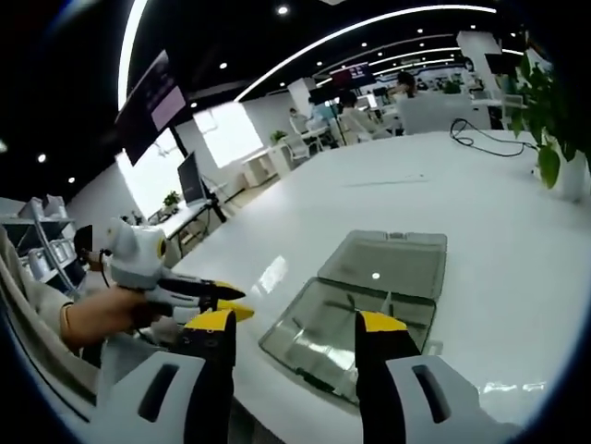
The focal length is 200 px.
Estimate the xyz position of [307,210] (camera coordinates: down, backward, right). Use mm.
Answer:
(-44, -548, 30)

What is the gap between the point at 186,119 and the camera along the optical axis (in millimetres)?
3980

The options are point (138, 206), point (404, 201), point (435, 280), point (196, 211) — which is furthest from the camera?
point (138, 206)

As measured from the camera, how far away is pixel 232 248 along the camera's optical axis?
1.812 feet

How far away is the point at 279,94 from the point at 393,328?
22.446ft

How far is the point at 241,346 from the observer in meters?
0.24

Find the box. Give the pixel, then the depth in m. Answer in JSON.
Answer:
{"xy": [342, 333], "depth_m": 0.206}

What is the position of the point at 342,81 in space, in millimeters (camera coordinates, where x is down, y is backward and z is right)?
(-1997, -2116, 635)

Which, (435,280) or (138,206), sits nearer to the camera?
(435,280)

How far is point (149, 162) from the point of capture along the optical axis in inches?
135.66

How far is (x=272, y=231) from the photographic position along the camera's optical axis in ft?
1.73

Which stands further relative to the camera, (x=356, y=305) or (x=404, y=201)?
(x=404, y=201)

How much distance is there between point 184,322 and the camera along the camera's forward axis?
16.7 cm

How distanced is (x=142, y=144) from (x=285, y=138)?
3129mm

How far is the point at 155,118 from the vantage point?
63.1 cm

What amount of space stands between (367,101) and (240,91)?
3923 millimetres

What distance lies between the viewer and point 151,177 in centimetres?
353.2

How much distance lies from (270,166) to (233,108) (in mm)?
2203
